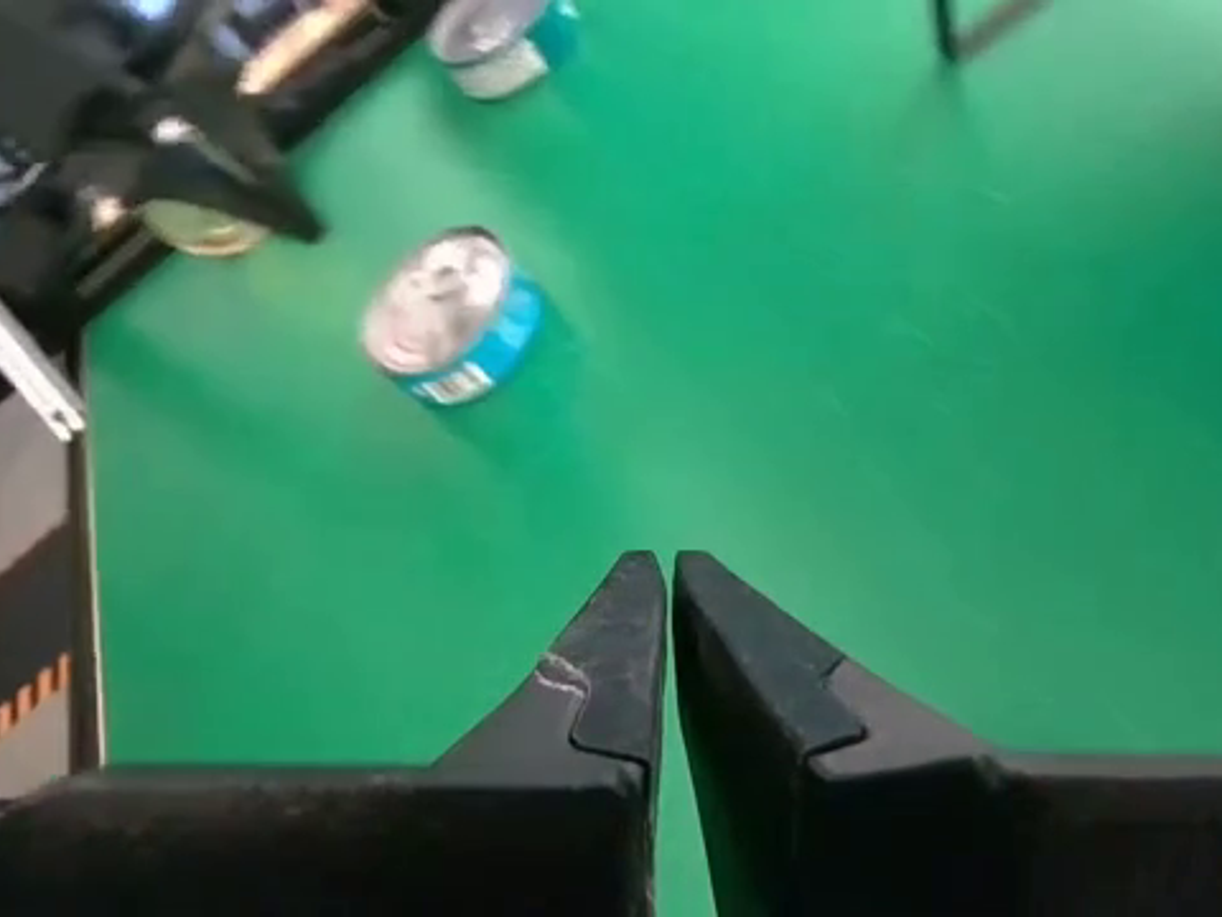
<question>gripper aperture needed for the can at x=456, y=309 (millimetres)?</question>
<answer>77mm</answer>
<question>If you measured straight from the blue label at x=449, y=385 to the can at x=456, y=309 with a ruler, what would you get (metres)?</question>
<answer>0.04m</answer>
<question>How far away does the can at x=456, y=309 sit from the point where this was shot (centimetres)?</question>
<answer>38cm</answer>
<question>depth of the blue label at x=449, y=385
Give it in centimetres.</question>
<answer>39cm</answer>
